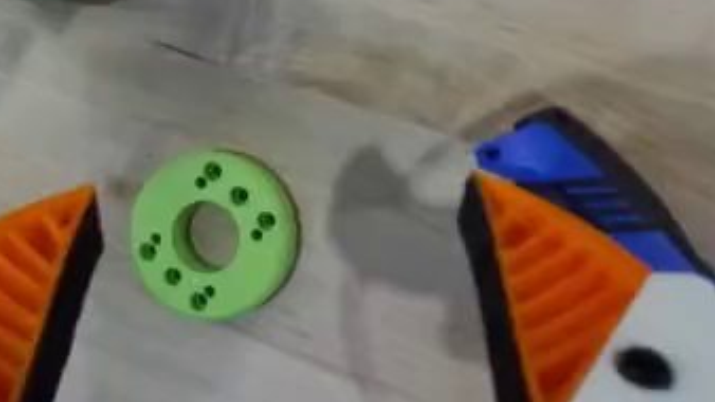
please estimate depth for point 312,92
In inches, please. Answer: 15.8 in
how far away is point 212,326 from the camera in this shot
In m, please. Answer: 0.421 m
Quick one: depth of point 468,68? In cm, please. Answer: 38.6 cm
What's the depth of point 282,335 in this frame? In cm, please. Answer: 41.3 cm
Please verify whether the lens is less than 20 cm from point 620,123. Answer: no
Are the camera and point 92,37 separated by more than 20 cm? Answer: yes
